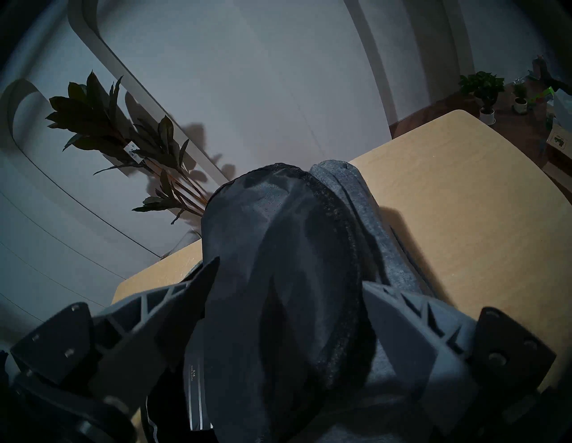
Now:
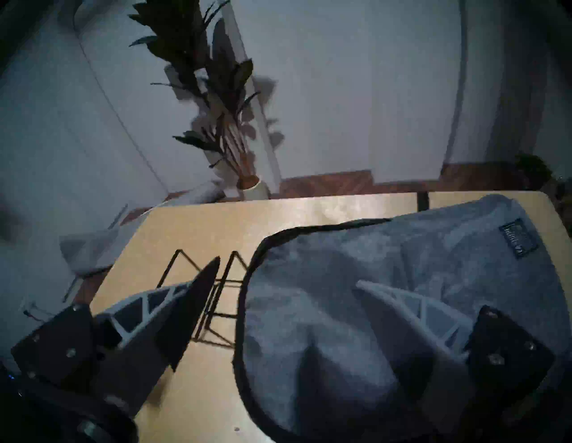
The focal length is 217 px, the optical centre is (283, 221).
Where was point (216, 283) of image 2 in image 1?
hidden
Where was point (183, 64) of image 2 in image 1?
[113, 145]
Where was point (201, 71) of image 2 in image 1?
[130, 145]
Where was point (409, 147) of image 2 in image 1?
[347, 126]
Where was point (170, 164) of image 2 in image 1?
[149, 231]
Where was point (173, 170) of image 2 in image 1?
[154, 235]
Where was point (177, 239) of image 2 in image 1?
hidden
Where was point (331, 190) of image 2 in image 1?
hidden
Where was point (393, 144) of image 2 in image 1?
[331, 130]
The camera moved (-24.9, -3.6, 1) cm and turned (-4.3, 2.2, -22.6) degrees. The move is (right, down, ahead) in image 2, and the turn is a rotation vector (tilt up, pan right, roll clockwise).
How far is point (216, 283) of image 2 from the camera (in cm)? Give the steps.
Same point in image 1: hidden, so can't triangulate
Depth ≈ 46.4 cm
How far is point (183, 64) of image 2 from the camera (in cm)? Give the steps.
Same point in image 1: (113, 145)
Lens distortion: too large to triangulate
Depth ≈ 101.8 cm
